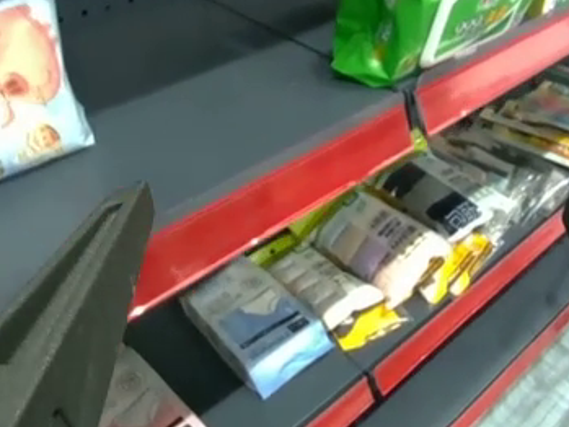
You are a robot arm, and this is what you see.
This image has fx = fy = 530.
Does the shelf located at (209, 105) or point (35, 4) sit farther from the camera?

the shelf located at (209, 105)

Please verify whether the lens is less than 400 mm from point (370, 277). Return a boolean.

false

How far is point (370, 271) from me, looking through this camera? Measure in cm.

The camera is 78.1 cm from point (370, 271).

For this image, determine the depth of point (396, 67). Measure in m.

It's roughly 0.418 m from the lens.

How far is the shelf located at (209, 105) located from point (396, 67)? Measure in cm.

Estimated: 15.1 cm.

